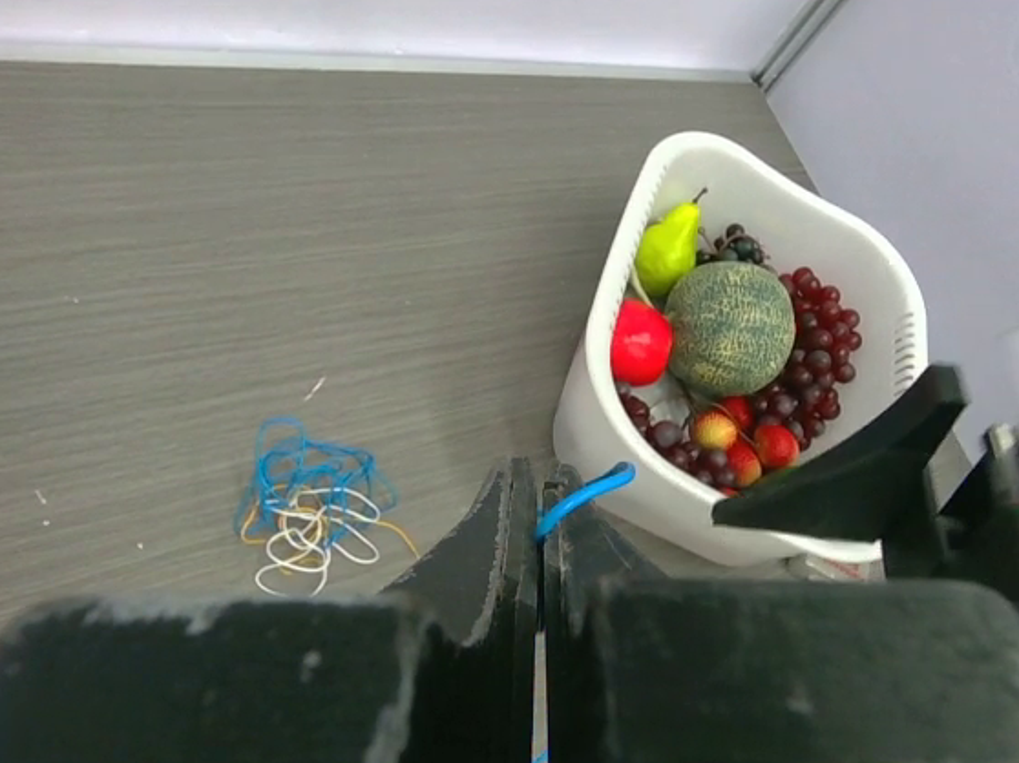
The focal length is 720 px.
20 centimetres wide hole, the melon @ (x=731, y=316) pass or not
Yes.
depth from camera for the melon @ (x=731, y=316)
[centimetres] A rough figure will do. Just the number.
59
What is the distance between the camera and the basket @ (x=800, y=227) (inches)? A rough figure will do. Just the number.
27
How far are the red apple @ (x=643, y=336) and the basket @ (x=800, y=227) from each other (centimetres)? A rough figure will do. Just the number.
21
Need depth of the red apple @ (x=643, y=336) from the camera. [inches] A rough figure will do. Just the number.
23
